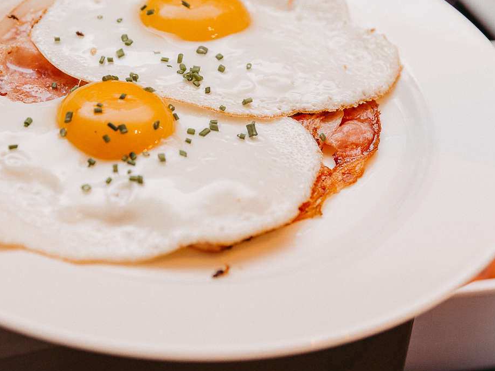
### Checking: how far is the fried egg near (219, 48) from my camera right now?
0.423 metres

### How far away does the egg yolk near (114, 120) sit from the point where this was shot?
0.363 metres

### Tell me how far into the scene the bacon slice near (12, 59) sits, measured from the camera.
0.403 metres

